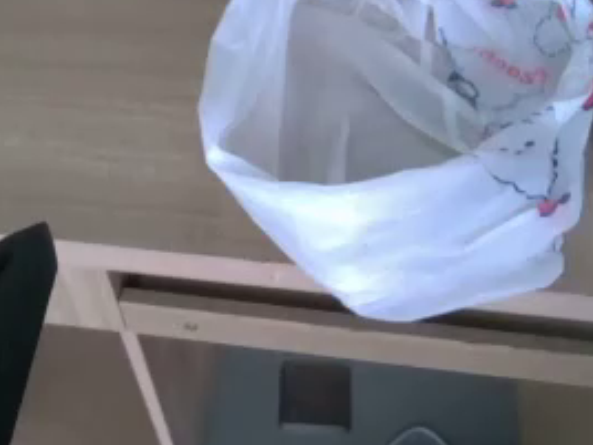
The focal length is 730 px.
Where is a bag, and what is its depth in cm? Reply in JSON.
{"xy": [406, 85], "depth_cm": 54.3}
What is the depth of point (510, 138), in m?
0.446
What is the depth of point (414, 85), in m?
0.543
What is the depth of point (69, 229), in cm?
47.7
